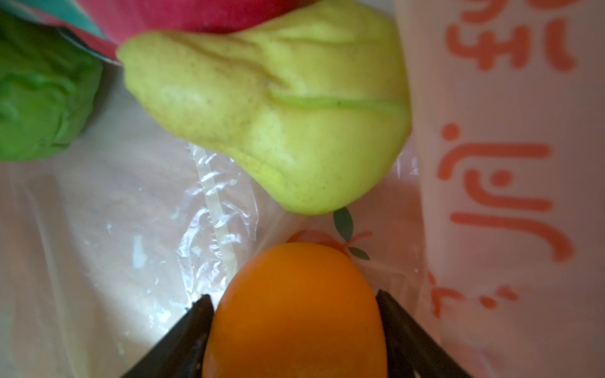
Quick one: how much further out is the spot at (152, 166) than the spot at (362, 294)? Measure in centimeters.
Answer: 5.1 cm.
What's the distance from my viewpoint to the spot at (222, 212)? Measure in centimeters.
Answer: 12.6 cm.
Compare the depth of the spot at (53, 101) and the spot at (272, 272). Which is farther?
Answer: The spot at (53, 101).
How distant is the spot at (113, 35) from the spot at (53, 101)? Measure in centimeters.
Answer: 6.7 cm.
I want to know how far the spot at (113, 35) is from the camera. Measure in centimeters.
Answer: 6.8 cm.
